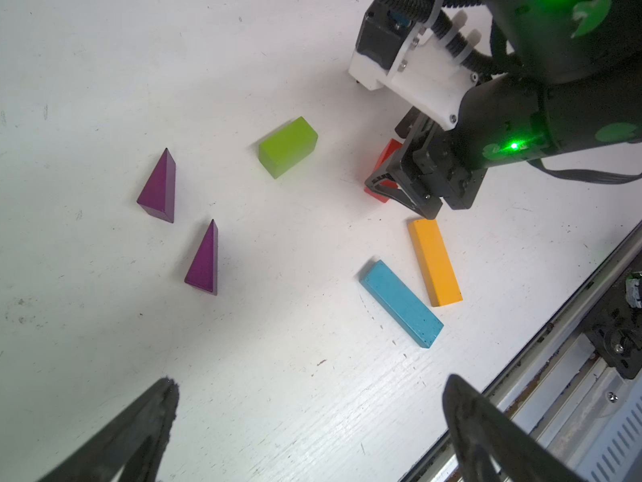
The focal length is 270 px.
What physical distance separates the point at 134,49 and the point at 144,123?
0.100 m

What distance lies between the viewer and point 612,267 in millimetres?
365

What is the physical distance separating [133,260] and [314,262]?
17.5 cm

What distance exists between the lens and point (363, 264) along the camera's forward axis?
0.296 meters

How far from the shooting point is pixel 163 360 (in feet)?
0.765

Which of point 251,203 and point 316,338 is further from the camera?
point 251,203

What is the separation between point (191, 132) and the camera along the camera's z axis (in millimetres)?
296

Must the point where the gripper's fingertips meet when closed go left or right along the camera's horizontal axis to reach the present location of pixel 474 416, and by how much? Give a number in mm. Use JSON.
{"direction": "right", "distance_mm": 48}

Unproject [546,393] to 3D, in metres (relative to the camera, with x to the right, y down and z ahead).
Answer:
(0.240, 0.152, 0.301)

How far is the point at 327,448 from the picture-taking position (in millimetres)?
243

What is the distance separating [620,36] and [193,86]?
351 millimetres

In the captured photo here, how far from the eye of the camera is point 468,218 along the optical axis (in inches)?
13.46

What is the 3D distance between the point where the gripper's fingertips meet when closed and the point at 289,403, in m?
0.176

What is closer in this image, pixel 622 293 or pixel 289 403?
pixel 289 403

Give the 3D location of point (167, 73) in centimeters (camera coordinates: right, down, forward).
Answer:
(-18.2, -18.6, 31.1)

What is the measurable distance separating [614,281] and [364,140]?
1.181 ft

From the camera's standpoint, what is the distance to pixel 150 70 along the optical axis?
0.308 metres

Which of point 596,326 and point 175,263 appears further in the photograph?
point 596,326

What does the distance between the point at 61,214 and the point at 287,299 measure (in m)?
0.228

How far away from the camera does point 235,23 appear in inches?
13.87

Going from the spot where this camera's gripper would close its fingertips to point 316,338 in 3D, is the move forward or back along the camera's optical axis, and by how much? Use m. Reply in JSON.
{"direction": "forward", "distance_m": 0.169}

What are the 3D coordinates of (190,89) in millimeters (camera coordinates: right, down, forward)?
(-155, -168, 311)

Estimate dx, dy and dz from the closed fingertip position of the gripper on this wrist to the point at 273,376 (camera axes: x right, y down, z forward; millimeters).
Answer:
(-41, 67, 153)

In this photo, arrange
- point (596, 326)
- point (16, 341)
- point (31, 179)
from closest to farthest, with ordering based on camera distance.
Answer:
point (16, 341)
point (31, 179)
point (596, 326)

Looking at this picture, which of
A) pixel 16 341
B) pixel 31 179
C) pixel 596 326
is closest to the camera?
pixel 16 341

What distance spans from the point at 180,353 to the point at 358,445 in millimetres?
178

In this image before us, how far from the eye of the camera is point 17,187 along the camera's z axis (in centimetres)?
24.5
